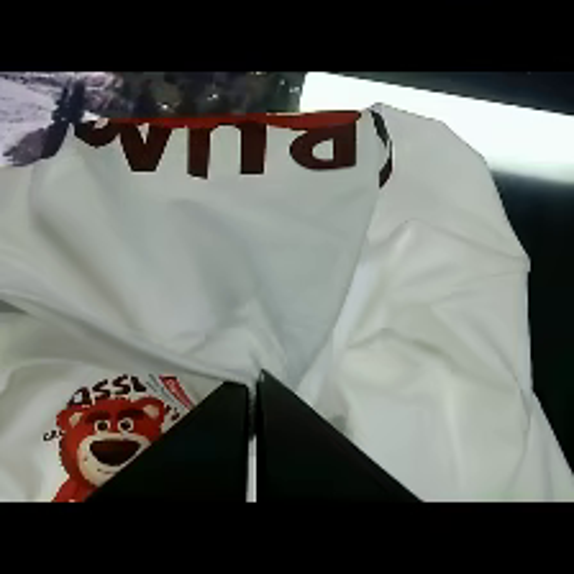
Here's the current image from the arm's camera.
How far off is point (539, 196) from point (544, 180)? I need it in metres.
0.009 metres
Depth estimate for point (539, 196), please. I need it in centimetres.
32.0 centimetres
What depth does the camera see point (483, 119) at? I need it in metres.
0.326 metres
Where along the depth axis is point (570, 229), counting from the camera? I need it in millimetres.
317 millimetres
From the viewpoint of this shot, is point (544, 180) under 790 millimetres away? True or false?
true
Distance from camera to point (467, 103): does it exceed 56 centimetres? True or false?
false
